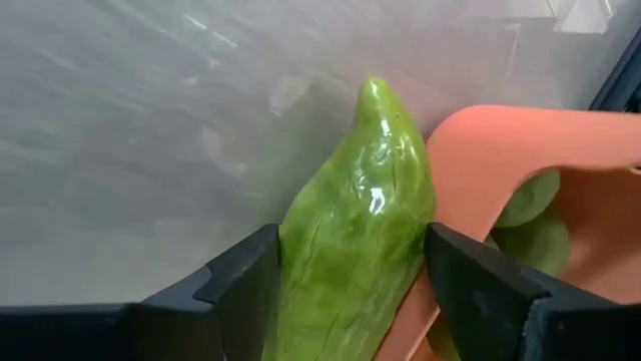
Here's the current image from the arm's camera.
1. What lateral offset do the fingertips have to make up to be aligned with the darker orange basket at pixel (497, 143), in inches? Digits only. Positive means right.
2.0
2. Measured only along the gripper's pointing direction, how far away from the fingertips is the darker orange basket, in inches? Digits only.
0.6
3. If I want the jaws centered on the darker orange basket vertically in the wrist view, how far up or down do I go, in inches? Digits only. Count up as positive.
1.1
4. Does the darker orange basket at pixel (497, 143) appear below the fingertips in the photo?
no
